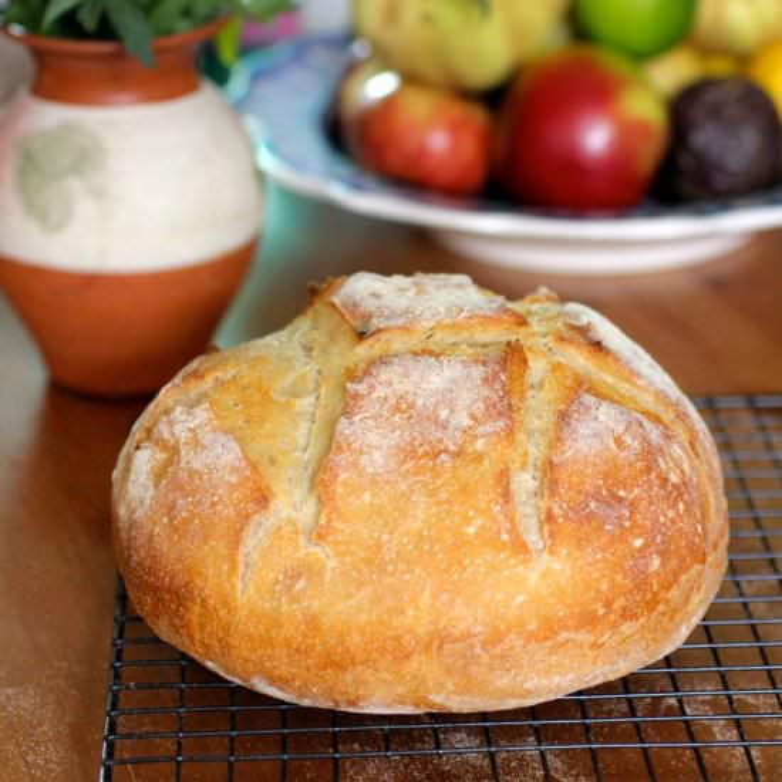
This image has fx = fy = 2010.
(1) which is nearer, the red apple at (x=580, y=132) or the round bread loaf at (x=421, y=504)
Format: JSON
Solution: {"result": "round bread loaf"}
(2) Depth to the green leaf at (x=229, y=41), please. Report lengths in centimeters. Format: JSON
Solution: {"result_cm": 89}
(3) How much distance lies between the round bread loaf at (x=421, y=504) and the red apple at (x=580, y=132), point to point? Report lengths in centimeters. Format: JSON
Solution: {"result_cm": 36}
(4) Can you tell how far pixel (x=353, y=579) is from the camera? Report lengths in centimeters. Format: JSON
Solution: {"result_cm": 68}
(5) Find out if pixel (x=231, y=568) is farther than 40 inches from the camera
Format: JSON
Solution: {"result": false}
